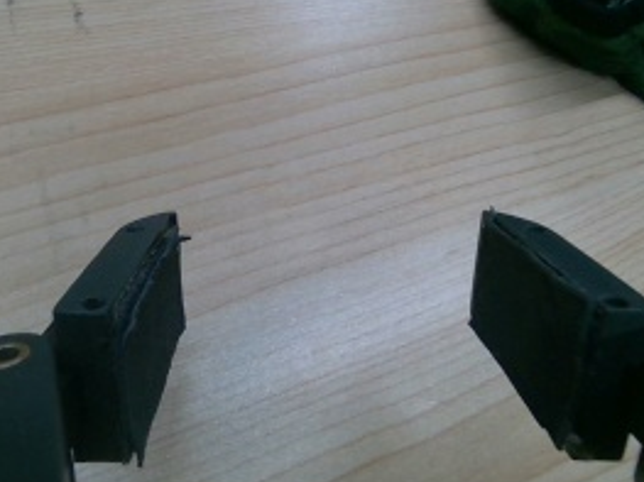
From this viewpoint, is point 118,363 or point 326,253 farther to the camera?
point 326,253

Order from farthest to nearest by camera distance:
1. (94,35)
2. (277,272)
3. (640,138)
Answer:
(640,138) > (94,35) > (277,272)

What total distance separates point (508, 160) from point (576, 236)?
1.25 inches

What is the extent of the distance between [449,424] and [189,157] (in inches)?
3.99

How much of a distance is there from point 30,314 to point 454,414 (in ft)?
0.35

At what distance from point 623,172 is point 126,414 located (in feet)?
0.59

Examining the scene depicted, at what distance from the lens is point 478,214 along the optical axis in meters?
0.17

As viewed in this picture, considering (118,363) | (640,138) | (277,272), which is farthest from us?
(640,138)

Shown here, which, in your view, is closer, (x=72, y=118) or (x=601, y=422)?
(x=601, y=422)

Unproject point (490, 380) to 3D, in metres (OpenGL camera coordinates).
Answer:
(0.043, -0.036, -0.143)

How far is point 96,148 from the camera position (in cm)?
15.0

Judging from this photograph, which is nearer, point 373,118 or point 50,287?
point 50,287

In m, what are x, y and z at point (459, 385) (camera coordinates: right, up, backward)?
(0.035, -0.037, -0.141)

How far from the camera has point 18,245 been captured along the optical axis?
13.2 centimetres

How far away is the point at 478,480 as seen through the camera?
0.430 ft

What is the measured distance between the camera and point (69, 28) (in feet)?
0.55

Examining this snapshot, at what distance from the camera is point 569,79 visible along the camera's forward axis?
8.13 inches

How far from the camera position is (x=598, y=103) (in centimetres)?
20.3

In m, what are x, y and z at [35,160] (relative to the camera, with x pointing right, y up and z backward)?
(-0.082, 0.023, -0.144)

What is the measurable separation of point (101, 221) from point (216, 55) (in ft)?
0.24

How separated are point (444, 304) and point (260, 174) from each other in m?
0.06

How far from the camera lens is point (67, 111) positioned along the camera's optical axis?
0.15 metres

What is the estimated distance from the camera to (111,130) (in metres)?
0.15
